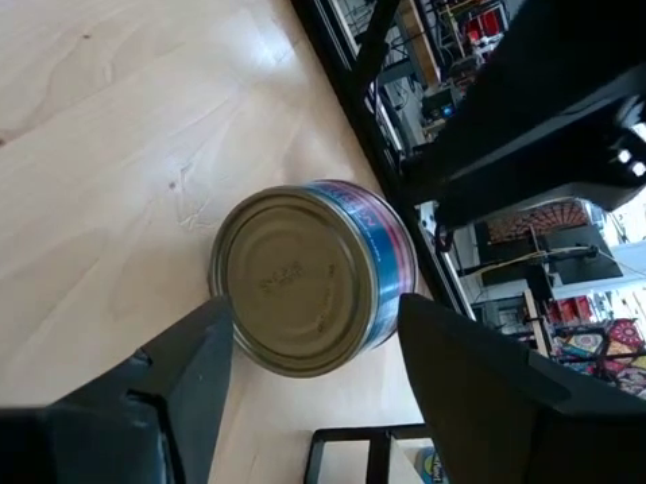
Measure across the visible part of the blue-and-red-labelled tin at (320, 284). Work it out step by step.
Real size ≈ 6.9 cm
Edges: (271, 188), (356, 353)
Size in the image = √((356 - 271)² + (353 - 188)²) = 186 px
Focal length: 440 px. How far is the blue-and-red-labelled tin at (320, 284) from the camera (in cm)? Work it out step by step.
Distance from the camera = focal length × real size / size in the image = 440 × 6.9 / 186 = 16.3 cm
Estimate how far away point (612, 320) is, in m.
3.139
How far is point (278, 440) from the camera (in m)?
0.212
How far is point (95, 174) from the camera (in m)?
0.160
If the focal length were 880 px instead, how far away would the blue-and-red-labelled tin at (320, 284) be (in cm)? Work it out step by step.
Distance from the camera = focal length × real size / size in the image = 880 × 6.9 / 186 = 32.6 cm
